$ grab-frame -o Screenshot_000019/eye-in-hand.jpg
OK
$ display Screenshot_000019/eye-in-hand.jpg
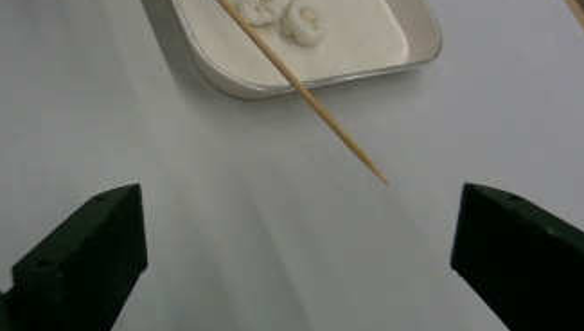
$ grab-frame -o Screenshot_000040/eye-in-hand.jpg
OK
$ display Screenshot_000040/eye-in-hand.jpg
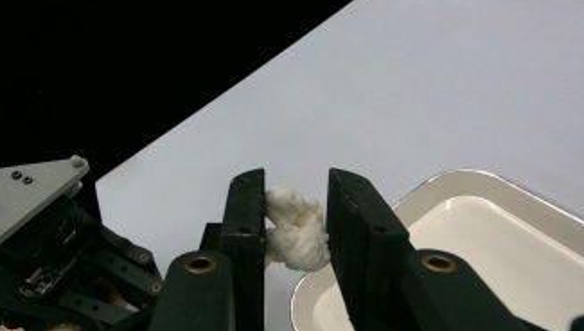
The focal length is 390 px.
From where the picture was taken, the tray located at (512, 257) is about 21.7 cm away.
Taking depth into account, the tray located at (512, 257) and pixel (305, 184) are 16.0 cm apart.
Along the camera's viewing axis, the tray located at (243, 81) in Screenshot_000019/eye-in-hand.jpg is 14.9 cm out.
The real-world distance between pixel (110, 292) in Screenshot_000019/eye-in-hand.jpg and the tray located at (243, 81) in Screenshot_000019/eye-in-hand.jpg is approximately 9.7 cm.
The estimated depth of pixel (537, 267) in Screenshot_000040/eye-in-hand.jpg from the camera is 20.8 cm.
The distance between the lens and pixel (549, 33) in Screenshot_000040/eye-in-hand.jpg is 33.5 cm.
